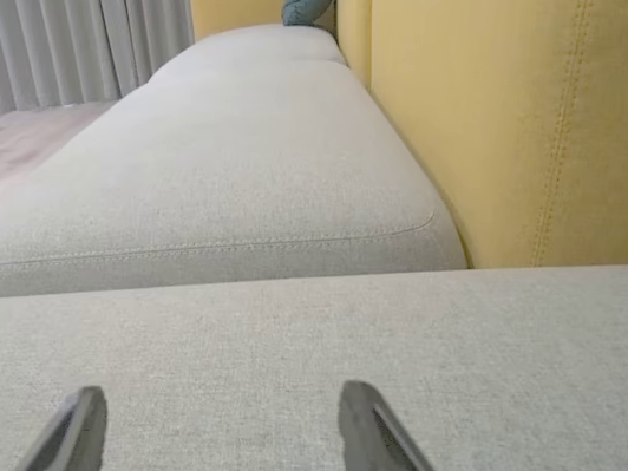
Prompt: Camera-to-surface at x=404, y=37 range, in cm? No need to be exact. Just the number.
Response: 103

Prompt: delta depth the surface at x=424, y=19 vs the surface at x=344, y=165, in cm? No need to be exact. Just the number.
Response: 20

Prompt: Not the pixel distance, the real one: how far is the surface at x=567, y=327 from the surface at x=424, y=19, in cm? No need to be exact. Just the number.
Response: 66

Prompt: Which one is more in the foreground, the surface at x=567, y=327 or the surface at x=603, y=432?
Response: surface at x=603, y=432

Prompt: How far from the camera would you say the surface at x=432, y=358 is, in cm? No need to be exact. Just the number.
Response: 28

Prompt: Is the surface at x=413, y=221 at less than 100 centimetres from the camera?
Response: Yes.

